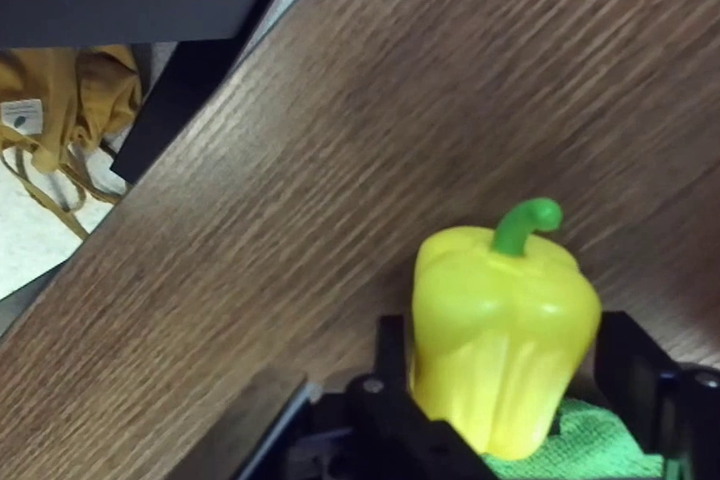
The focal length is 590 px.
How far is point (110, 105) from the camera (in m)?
0.769
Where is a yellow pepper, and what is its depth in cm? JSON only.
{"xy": [501, 333], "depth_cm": 14.7}
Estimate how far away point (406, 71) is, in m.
0.152
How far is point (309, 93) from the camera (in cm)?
15.5
